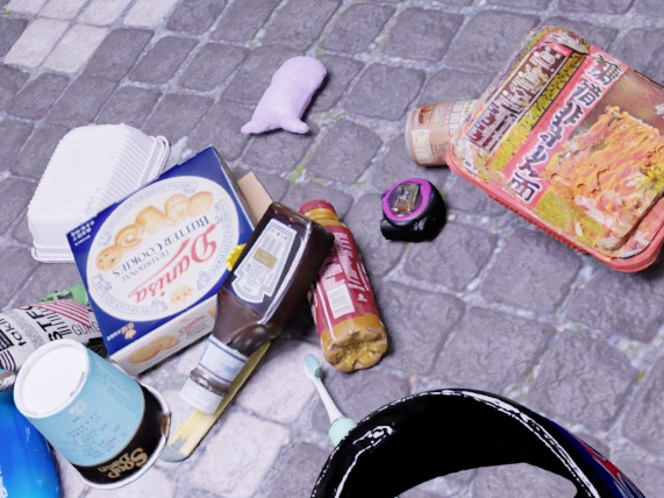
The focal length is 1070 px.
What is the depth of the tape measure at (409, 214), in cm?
98.2
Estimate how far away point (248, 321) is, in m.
0.926
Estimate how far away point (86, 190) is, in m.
1.167
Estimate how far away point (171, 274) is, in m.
1.037
